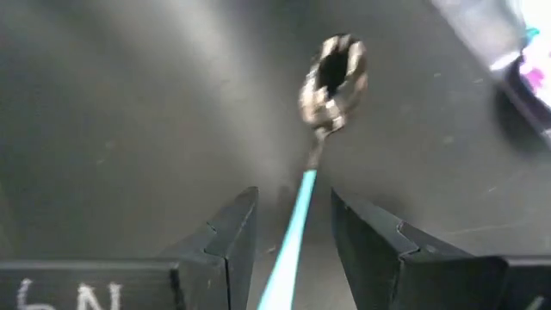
Q: Give me the depth of point (42, 250). Give it in inches.
A: 7.0 in or so.
Q: Work out how far point (396, 205) is from the camera's viewpoint. Give it in inches.
A: Depth: 6.2 in.
Q: How far back from the lens is point (344, 250)? Give it in inches.
A: That's 3.6 in.
Q: Any idea how far point (61, 83) is from point (370, 283)? Give it in inches.
A: Around 8.9 in.
Q: What is the depth value of point (61, 83)? Give it in inches.
A: 7.6 in.
Q: Is it point (370, 283) or point (267, 298) that's farther from the camera?
A: That would be point (267, 298).
